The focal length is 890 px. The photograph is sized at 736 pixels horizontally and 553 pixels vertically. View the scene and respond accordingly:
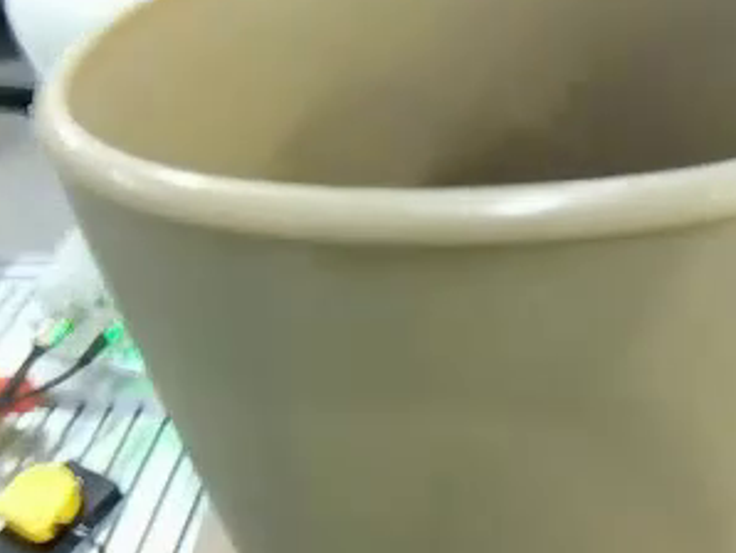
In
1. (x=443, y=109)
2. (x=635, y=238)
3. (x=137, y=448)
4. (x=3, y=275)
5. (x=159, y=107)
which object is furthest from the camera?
(x=3, y=275)

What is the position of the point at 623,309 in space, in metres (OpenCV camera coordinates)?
(0.014, 0.002, 0.049)

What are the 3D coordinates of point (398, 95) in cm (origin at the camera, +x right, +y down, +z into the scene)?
(0.4, -2.3, 11.5)

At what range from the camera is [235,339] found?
0.058 meters

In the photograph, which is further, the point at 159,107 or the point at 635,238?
the point at 159,107

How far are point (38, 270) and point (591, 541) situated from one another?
38.30 inches

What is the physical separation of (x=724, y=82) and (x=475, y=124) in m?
0.034

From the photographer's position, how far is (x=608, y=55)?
109mm

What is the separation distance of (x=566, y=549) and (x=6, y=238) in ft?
9.065

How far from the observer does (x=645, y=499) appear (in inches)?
2.38

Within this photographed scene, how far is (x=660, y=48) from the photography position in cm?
10.4

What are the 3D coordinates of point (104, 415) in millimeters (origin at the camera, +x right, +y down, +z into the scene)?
(-230, 116, 752)

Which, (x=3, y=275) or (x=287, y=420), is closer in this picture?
(x=287, y=420)

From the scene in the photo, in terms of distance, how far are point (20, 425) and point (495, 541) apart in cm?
76.6

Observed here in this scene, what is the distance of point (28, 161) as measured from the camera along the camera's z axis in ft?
9.927

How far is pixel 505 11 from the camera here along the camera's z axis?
0.110 metres

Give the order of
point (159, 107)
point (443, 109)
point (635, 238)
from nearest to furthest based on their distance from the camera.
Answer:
point (635, 238) → point (159, 107) → point (443, 109)

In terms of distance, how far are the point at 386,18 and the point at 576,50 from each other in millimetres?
25

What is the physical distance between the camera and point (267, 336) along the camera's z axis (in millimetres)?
57

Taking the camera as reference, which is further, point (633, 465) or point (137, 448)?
point (137, 448)

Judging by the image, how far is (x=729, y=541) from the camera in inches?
2.62

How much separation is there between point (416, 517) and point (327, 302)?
0.021 meters

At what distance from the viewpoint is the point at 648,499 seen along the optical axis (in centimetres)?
6.0
